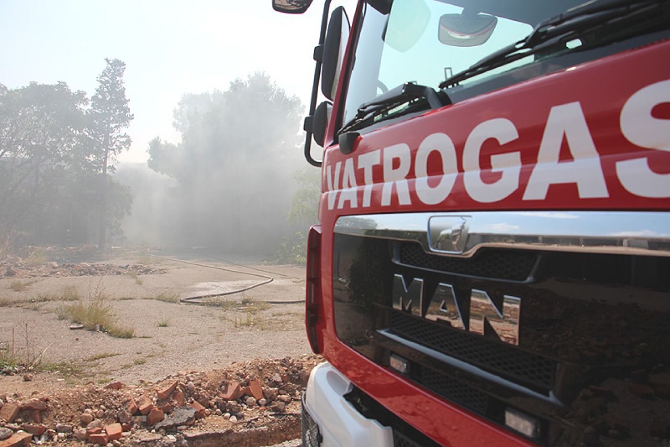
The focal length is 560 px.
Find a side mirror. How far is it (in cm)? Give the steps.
Position in the image: (334, 51)
Edge pixels: (326, 97), (341, 6)
Apparent size = sqrt((341 - 326)^2 + (97 - 6)^2) = 92 px
Actual size ≈ 42.3 cm
Depth = focal length * actual size / apparent size = 560 * 42.3 / 92 = 257.5 cm
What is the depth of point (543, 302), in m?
1.328
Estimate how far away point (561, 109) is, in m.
1.332
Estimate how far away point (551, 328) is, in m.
1.313
